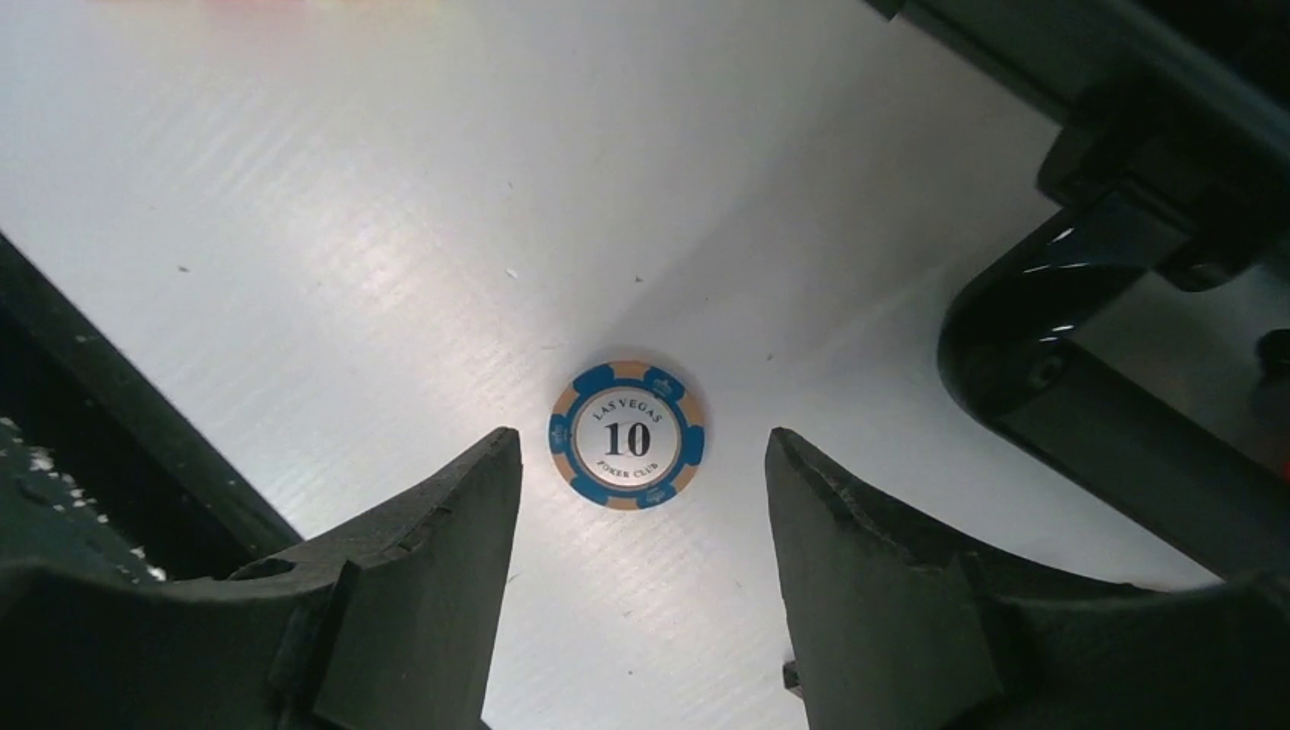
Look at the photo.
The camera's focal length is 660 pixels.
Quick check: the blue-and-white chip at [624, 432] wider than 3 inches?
No

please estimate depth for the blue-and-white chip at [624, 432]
17.1 centimeters

